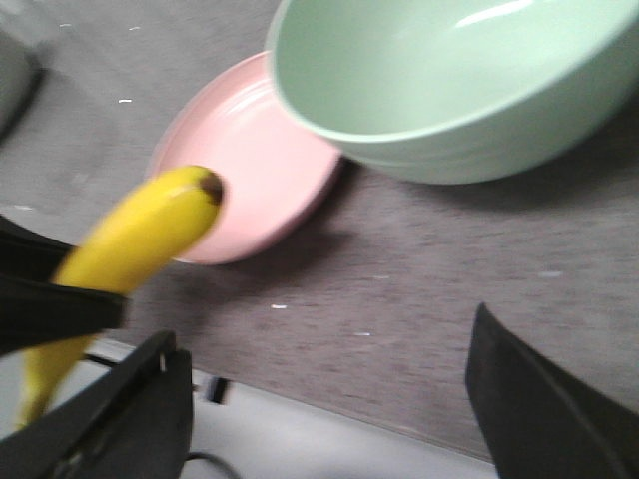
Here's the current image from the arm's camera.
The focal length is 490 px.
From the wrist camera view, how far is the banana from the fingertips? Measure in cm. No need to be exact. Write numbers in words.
sixteen centimetres

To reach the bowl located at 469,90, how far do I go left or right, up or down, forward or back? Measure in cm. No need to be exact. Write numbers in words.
nine centimetres right, four centimetres up, twenty-one centimetres forward

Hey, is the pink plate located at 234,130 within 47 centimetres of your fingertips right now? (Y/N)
Y

